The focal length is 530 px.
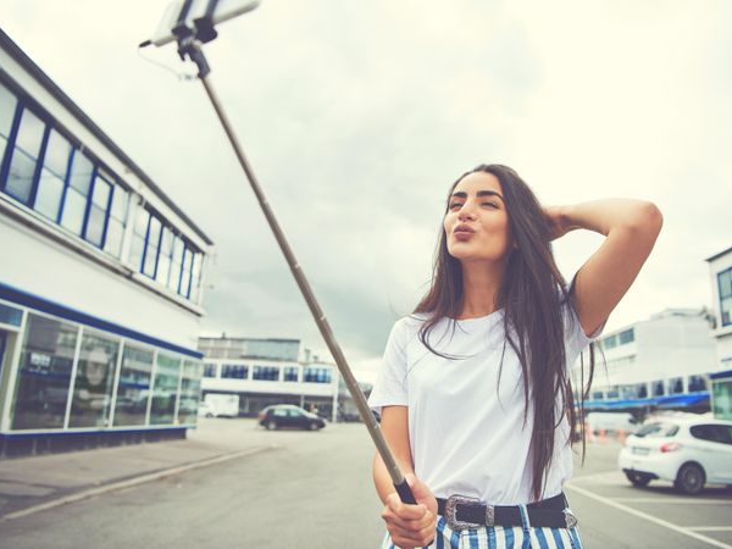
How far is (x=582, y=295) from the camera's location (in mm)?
1683

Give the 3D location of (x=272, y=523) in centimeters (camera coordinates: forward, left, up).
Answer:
(713, 124, -333)

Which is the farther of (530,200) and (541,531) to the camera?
(530,200)

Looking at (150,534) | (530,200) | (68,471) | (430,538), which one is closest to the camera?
(430,538)

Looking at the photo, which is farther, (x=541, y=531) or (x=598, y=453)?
(x=598, y=453)

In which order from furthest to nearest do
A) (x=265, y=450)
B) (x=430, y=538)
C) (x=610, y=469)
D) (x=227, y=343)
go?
(x=227, y=343) > (x=265, y=450) > (x=610, y=469) > (x=430, y=538)

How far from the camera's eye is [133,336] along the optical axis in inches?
710

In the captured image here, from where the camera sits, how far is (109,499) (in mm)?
8691

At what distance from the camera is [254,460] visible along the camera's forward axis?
16278 millimetres

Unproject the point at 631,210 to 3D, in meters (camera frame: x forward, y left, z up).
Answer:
(1.65, -0.83, 0.20)

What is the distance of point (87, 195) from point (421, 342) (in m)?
16.3

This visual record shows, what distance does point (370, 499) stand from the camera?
9.38 metres

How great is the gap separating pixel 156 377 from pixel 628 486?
1600cm

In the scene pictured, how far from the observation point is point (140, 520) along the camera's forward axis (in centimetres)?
718

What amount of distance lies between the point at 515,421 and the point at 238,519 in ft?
22.6

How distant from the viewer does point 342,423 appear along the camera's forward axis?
201ft

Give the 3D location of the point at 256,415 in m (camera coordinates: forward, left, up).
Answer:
(66.93, 13.66, -17.67)

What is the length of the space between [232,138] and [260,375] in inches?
2717

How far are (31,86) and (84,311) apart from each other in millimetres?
6084

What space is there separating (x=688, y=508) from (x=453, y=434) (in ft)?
33.5

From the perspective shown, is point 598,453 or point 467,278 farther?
point 598,453

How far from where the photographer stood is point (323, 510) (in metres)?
8.19

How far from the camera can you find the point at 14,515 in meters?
6.88
